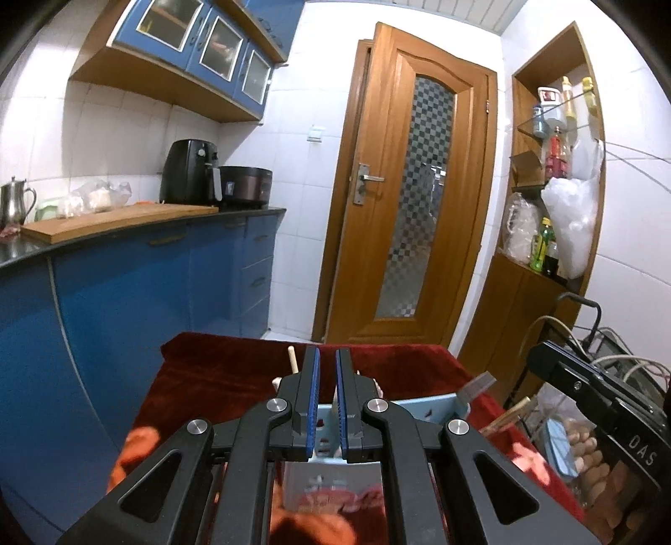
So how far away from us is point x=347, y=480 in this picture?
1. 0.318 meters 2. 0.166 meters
2. 0.166 meters

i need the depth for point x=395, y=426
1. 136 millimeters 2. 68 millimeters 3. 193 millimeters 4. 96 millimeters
2. 68 millimeters

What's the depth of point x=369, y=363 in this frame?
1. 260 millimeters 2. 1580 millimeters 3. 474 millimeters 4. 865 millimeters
3. 474 millimeters

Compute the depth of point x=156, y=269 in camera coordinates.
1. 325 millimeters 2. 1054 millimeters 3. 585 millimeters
3. 585 millimeters

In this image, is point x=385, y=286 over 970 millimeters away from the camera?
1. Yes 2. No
1. Yes

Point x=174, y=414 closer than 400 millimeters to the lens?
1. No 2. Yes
2. Yes

